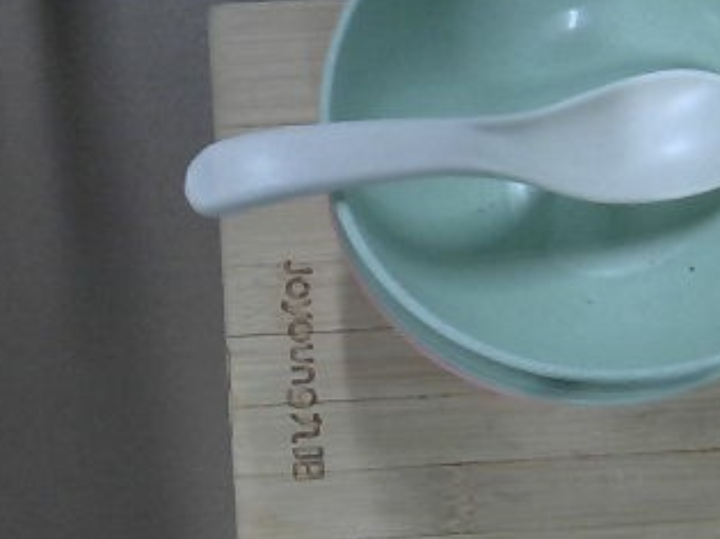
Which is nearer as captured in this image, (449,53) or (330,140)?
(330,140)

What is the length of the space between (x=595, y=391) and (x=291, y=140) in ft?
0.291

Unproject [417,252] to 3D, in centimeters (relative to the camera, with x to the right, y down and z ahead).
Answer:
(1.4, -0.4, 26.8)

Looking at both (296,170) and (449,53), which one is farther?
(449,53)

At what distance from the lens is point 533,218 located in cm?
28.9

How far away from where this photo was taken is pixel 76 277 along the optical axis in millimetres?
346

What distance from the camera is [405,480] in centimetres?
32.9

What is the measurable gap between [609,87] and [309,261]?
108mm

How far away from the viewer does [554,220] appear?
11.33 inches

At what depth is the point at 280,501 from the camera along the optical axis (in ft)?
1.074

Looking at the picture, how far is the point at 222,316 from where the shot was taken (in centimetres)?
34.5

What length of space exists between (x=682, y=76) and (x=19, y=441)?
22.8 centimetres

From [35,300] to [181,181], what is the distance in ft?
0.203

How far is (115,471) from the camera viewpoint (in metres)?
0.339

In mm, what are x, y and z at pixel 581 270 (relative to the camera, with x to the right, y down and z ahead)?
(58, 1, 281)

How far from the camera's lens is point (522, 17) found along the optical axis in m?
0.289

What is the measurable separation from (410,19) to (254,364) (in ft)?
0.390

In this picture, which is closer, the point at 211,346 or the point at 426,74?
the point at 426,74

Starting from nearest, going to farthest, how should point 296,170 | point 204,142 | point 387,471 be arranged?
point 296,170 → point 387,471 → point 204,142

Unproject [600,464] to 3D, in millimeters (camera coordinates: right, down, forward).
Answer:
(76, 62, 332)

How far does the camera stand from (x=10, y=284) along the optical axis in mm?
345

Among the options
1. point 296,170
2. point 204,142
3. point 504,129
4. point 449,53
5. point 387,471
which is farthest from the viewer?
point 204,142
